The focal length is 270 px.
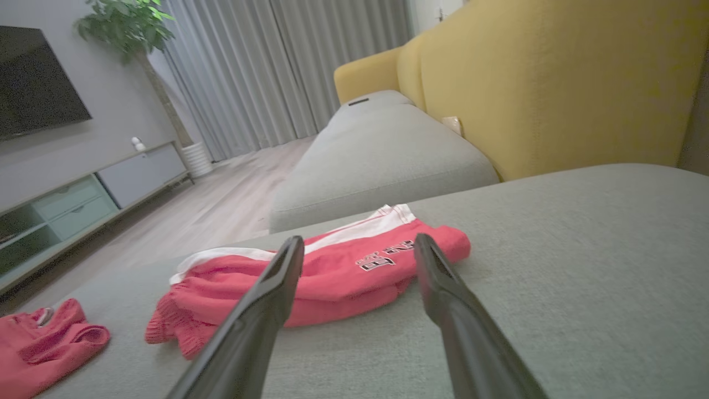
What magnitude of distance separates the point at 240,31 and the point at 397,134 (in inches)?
135.90

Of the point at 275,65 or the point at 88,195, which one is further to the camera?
the point at 275,65

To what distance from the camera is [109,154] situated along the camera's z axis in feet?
8.071

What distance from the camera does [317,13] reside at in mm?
3125

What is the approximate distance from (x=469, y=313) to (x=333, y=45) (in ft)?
12.732

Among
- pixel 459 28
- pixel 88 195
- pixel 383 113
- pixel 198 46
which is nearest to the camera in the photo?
pixel 459 28

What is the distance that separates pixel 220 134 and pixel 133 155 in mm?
1664

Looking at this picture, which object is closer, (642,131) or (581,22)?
(581,22)

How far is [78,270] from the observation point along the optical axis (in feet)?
5.461

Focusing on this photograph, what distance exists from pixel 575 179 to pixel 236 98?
405.6cm

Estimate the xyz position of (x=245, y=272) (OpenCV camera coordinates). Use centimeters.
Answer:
(-11.3, 5.2, 28.1)

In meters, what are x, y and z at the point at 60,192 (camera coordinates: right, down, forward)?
(-1.950, -0.194, 1.717)

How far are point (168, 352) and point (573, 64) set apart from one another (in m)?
0.683

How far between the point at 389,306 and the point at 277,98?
3886mm

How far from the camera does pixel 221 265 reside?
11.36 inches

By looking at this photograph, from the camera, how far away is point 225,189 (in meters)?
2.383

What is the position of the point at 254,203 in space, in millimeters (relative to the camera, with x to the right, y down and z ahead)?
(-686, -127, 1856)

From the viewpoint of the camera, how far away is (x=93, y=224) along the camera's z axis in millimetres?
1891

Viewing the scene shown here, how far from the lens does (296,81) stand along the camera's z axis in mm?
3480

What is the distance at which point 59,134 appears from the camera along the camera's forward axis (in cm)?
205.3

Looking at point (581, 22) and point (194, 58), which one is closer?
point (581, 22)

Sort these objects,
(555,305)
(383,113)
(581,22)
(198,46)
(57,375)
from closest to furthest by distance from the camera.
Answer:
1. (555,305)
2. (57,375)
3. (581,22)
4. (383,113)
5. (198,46)

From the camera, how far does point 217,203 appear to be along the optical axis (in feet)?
6.896
